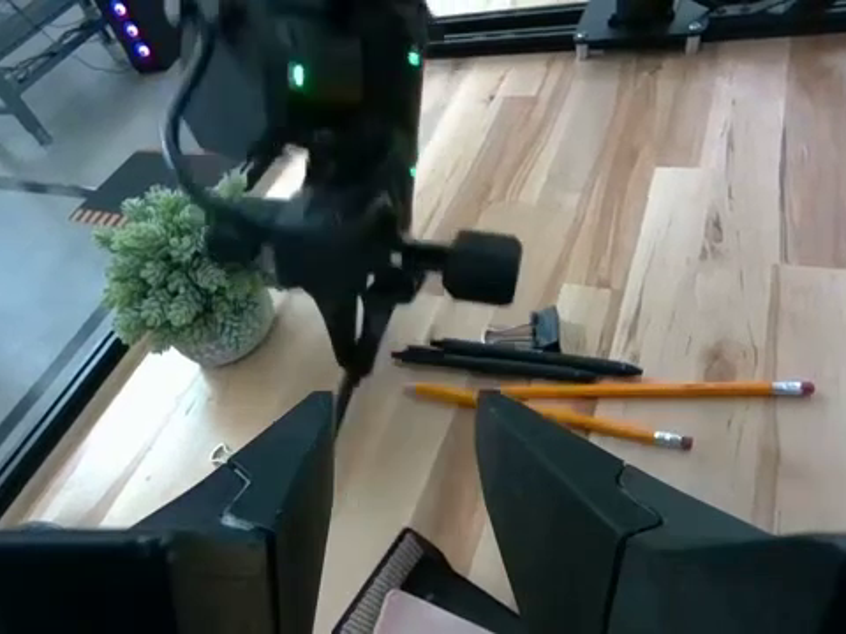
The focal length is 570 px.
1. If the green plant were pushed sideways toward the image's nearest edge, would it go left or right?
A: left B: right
A: left
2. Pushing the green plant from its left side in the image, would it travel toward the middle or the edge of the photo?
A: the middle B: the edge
A: the middle
